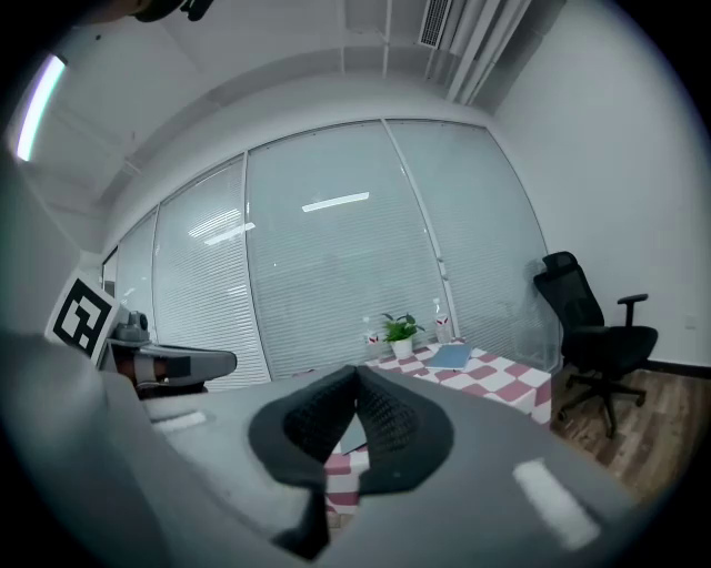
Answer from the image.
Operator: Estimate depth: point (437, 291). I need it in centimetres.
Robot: 88.6 centimetres
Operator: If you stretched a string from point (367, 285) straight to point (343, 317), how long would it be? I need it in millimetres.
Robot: 211 millimetres
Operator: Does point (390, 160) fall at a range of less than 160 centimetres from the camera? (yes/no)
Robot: yes
